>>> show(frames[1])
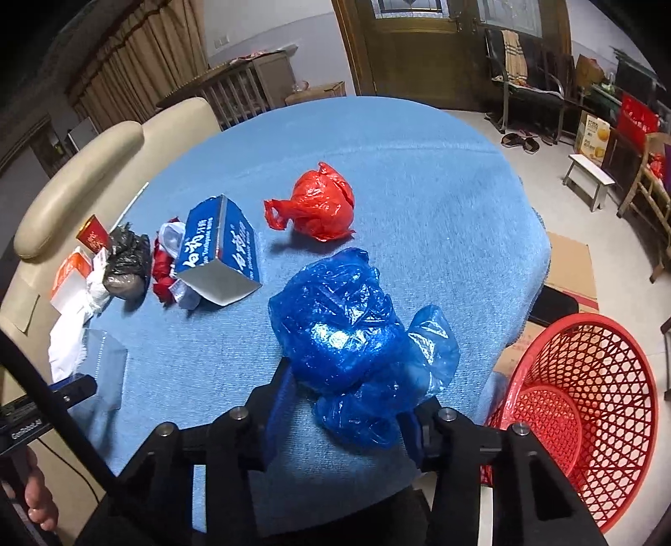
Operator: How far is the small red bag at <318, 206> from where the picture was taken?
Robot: 19.0 cm
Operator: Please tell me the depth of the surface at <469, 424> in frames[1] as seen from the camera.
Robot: 7.0 cm
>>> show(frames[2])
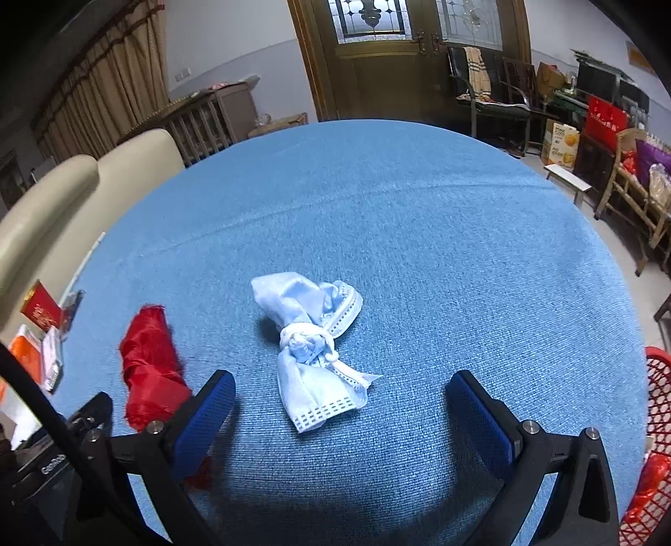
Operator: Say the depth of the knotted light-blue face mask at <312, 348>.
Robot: 13.1 cm
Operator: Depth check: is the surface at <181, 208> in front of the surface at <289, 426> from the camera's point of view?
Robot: nope
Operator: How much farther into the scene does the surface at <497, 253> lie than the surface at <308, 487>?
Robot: 6.4 cm
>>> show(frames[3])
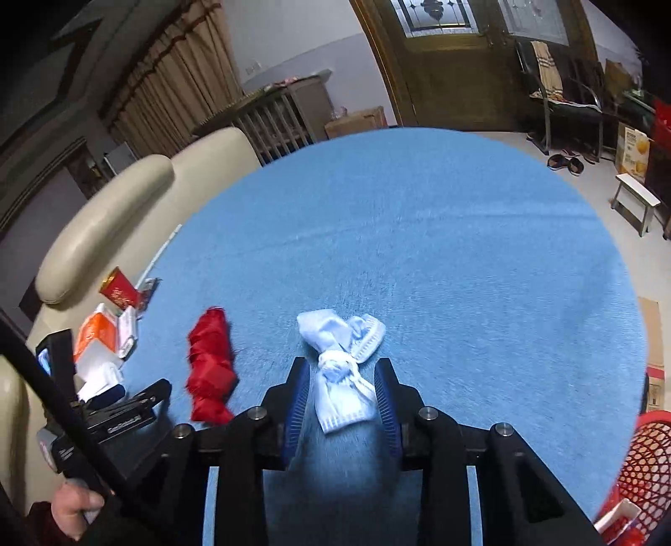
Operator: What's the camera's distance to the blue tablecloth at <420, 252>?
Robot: 22.1 cm
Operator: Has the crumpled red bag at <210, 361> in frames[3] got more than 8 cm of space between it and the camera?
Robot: yep
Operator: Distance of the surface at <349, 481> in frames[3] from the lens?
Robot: 12.5 cm
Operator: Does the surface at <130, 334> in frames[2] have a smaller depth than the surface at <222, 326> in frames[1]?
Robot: yep
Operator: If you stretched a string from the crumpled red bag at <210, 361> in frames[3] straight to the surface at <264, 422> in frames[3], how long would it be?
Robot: 14.2 cm
